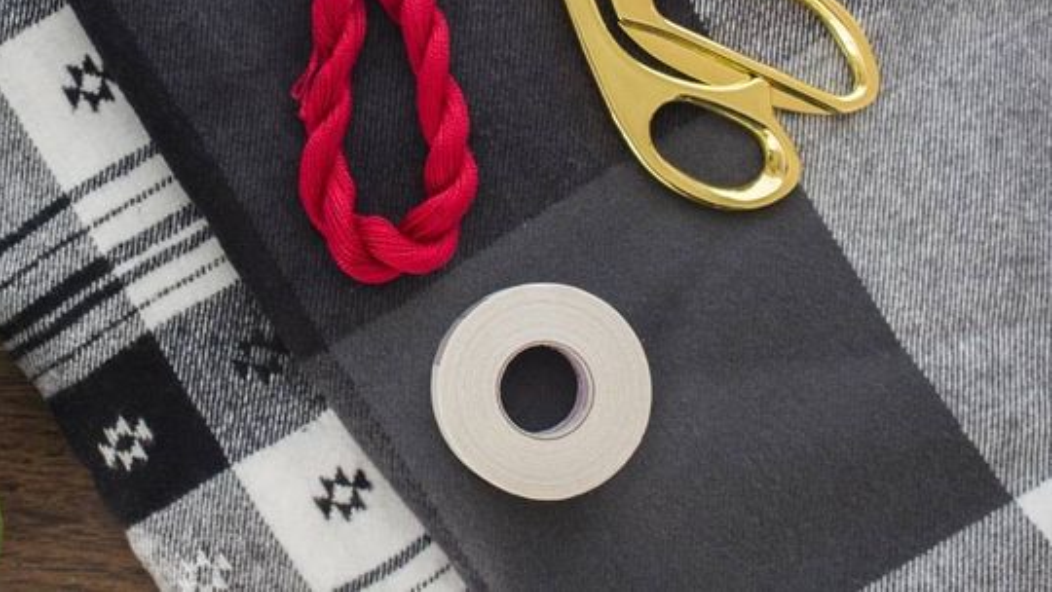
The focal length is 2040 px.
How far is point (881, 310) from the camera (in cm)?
58.8
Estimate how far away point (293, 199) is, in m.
0.589
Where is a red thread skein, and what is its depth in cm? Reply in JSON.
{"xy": [332, 108], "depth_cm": 57.9}
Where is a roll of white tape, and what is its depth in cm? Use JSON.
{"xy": [593, 407], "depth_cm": 57.8}
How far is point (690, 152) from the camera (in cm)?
59.0
